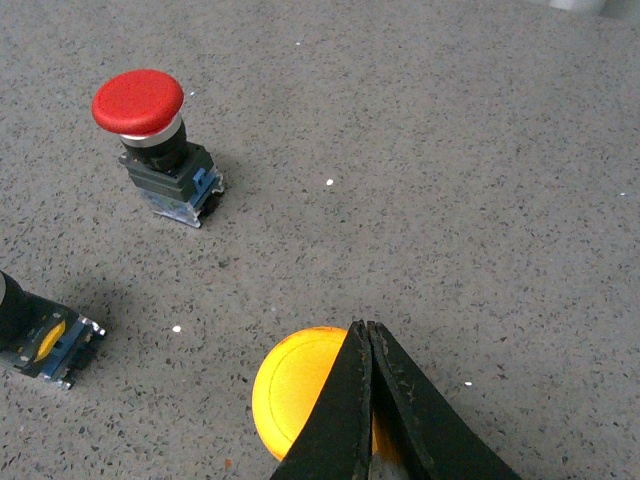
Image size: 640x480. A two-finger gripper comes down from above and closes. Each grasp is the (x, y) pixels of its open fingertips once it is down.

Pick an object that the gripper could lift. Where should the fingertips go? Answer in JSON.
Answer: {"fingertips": [[96, 168], [217, 123]]}

